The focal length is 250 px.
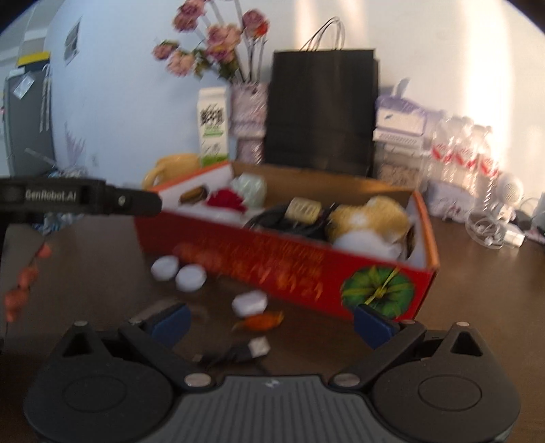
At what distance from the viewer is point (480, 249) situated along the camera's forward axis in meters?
0.326

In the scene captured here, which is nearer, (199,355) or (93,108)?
(199,355)

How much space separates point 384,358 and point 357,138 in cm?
51.4

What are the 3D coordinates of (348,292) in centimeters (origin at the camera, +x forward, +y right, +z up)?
(19.6, 6.0, -3.7)

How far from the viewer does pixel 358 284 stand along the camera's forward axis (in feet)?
0.617

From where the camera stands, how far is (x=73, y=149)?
1.431 metres

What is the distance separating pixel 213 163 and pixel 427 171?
1.710 feet

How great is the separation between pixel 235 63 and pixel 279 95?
0.143m

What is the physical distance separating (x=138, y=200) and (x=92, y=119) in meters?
1.630

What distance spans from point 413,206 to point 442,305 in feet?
0.469

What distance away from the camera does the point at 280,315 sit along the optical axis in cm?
21.1

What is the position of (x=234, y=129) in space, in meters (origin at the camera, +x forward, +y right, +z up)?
(0.602, -0.102, 0.302)

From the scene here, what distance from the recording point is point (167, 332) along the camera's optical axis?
9.7 cm

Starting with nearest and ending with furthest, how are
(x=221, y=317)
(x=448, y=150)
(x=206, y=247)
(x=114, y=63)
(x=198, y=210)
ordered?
(x=221, y=317) → (x=206, y=247) → (x=198, y=210) → (x=448, y=150) → (x=114, y=63)

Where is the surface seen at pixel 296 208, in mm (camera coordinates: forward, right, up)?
(266, 24, 40)

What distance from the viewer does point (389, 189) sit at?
34.9cm

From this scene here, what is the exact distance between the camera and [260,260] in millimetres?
218

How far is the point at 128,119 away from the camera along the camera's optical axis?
0.973 meters

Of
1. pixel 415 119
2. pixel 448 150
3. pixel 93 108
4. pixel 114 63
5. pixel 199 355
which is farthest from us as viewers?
pixel 93 108

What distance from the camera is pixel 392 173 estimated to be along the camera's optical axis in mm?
473

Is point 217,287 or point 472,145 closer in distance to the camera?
point 217,287

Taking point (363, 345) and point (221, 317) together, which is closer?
point (363, 345)

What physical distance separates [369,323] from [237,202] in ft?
0.850
